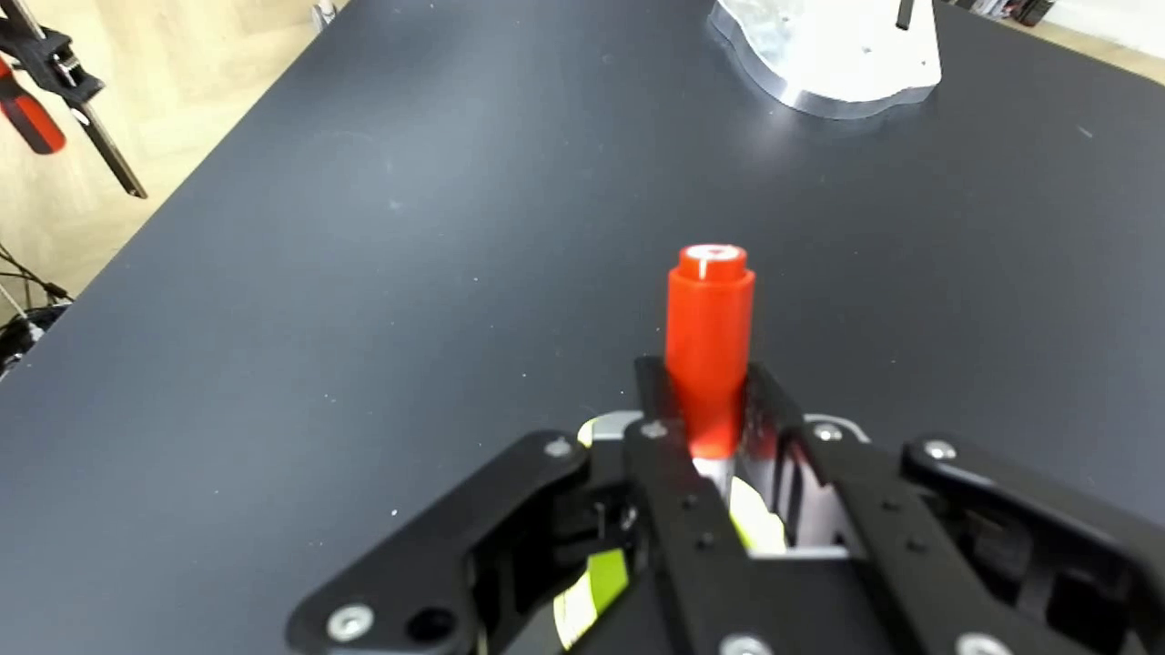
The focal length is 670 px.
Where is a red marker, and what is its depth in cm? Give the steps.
Location: (710, 280)
Edge pixels: (665, 365), (746, 371)
Size in pixels = √((746 - 665)² + (371 - 365)²) = 81 px
Real size ≈ 1.9 cm
Depth = focal length × real size / size in pixels = 670 × 1.9 / 81 = 15.7 cm
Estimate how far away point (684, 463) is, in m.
0.117
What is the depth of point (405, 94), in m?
0.463
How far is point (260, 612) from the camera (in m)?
0.304
